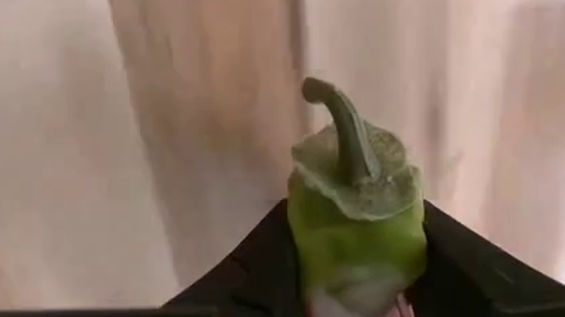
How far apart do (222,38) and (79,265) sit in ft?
0.272

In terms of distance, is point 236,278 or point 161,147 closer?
point 236,278

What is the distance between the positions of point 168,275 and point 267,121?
0.061 meters

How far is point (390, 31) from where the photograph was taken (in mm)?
116

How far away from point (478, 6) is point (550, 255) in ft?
0.349

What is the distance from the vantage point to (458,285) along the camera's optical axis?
0.219 feet

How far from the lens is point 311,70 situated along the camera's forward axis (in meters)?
0.117

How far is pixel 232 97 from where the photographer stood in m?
0.118

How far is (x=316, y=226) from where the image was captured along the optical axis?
3.10 inches

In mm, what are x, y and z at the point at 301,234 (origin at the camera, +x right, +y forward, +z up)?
(4, 80, -14)

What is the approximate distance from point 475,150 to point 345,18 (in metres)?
0.063

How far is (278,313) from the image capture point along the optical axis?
0.210ft

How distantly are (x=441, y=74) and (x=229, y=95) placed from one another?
0.199ft

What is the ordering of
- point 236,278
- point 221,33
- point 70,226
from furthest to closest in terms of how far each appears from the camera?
point 70,226 → point 221,33 → point 236,278

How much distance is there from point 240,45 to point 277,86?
0.015m

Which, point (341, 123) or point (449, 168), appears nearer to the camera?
point (341, 123)

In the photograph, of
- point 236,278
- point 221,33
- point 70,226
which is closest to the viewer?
point 236,278

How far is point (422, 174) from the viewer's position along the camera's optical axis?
140 mm

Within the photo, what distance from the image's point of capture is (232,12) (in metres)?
0.108

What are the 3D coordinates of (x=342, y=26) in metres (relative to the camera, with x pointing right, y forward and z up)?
(0.016, 0.114, 0.035)

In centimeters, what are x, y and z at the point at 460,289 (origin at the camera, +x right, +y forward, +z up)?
(2.7, 6.6, -2.0)

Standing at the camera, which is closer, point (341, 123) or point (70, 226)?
point (341, 123)

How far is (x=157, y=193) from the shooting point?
0.424 feet
